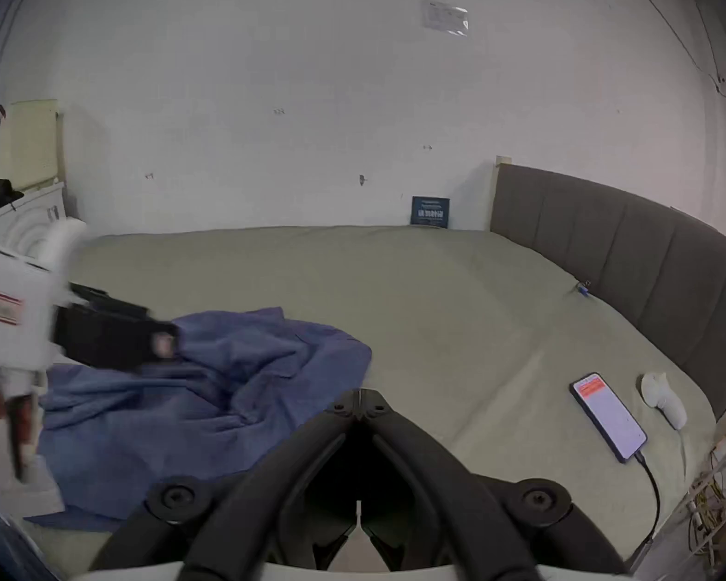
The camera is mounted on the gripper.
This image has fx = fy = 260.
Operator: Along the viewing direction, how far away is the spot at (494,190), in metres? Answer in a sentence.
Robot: The distance from the camera to the spot at (494,190) is 1.012 m.
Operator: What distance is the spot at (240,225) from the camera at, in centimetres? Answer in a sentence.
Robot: Relative to the camera, the spot at (240,225) sits at a depth of 102.5 cm.
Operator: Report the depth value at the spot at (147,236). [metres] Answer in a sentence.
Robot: From where the picture was taken, the spot at (147,236) is about 0.898 m away.
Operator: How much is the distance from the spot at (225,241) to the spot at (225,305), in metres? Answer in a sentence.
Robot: From the spot at (225,241) to the spot at (225,305) it is 0.444 m.
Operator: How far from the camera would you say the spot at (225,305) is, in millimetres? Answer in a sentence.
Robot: The range from the camera to the spot at (225,305) is 472 mm.
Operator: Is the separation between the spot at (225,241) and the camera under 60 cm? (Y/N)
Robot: N
